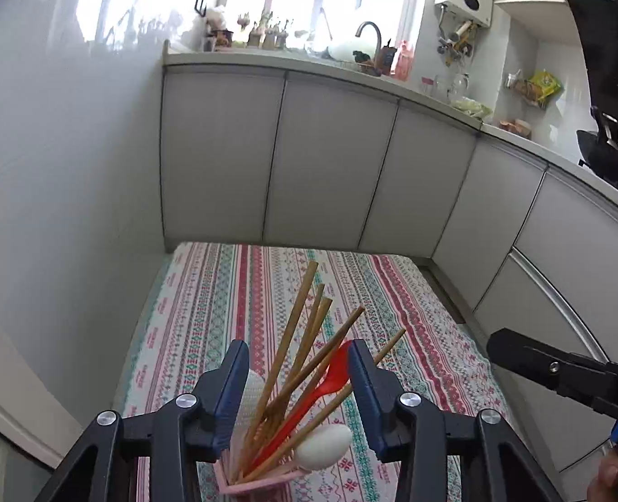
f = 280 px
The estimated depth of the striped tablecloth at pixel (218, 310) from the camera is 17.4 in.
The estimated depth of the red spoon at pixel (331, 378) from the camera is 7.5 in.
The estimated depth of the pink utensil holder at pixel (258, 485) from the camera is 6.1 in.
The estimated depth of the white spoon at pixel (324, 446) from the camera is 6.7 in.
